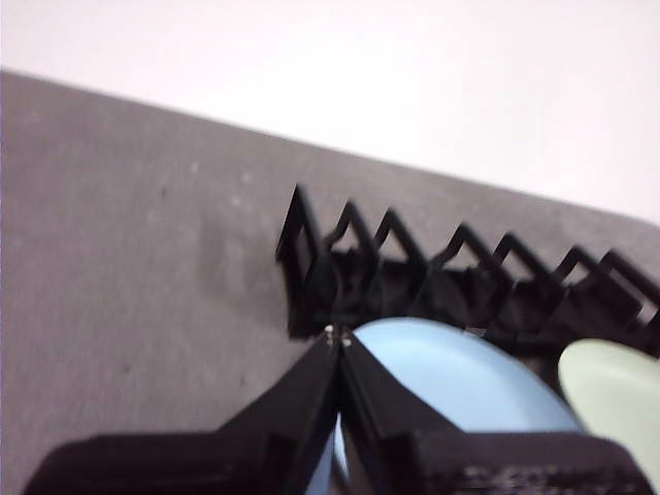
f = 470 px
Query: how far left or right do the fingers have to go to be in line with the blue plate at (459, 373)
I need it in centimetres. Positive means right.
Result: 10.2
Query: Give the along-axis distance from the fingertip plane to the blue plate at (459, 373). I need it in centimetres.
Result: 21.8
